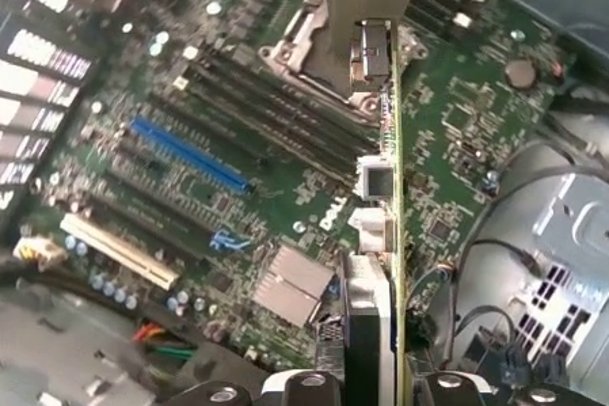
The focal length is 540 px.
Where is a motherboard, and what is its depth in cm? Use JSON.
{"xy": [201, 190], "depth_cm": 37.4}
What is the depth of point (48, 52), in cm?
31.1
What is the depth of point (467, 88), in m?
0.376
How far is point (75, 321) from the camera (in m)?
0.335
